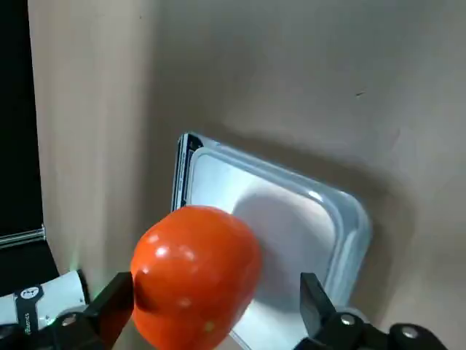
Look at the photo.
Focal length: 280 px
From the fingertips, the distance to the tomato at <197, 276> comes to 20 millimeters.
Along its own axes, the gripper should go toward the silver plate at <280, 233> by 38 millimeters to the right and 15 millimeters up.
